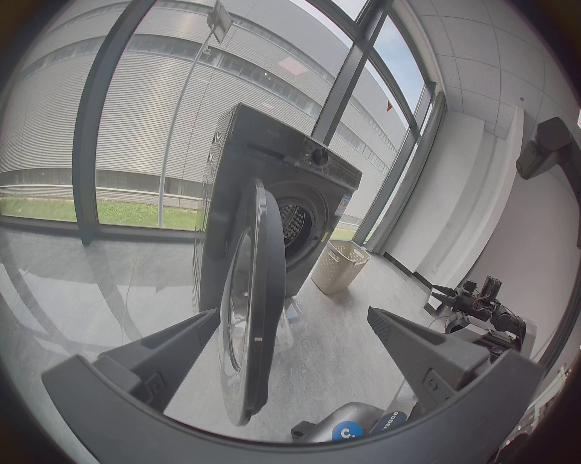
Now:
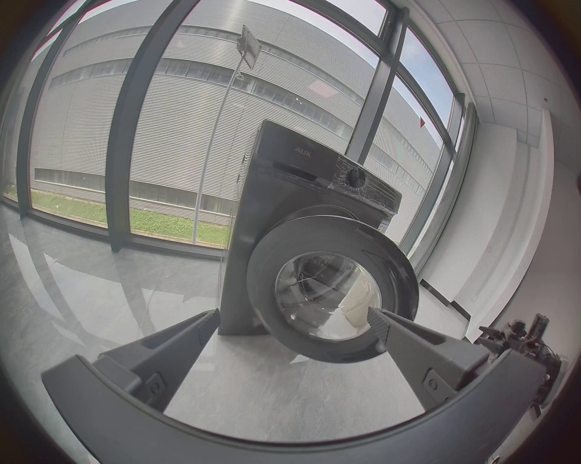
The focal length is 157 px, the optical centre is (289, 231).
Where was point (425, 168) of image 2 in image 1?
[392, 149]
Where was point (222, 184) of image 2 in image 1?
[186, 165]
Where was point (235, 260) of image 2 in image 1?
[212, 240]
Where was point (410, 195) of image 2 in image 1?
[375, 173]
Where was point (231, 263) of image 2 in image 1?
[208, 244]
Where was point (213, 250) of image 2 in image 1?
[185, 232]
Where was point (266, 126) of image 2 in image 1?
[240, 109]
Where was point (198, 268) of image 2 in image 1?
[170, 252]
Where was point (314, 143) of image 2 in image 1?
[282, 124]
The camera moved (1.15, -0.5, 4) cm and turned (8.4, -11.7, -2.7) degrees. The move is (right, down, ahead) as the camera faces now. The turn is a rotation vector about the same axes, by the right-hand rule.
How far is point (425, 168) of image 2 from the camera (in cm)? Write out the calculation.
Match in image 1: (392, 149)
Lens distortion: too large to triangulate
Depth by eye ~ 140.8 cm
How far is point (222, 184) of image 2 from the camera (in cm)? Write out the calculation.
Match in image 1: (186, 165)
Lens distortion: too large to triangulate
Depth by eye ~ 93.1 cm
